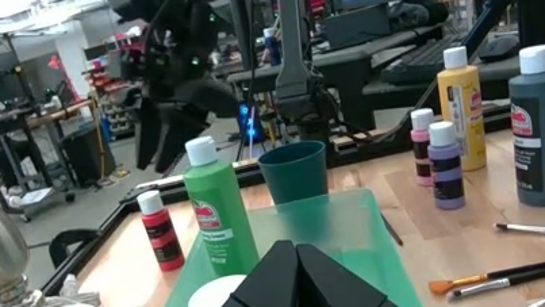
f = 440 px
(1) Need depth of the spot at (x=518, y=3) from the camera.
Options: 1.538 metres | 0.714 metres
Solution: 0.714 metres
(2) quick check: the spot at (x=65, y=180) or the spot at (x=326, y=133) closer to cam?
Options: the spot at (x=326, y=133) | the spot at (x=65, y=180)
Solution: the spot at (x=326, y=133)
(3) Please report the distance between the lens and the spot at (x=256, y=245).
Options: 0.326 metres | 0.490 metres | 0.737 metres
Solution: 0.490 metres
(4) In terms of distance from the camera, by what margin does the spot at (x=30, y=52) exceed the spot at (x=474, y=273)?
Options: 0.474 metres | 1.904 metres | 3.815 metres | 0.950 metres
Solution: 3.815 metres
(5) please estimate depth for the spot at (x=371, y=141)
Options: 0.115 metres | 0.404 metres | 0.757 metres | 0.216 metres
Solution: 0.757 metres
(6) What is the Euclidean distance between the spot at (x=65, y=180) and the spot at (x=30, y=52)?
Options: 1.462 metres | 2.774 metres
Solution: 1.462 metres
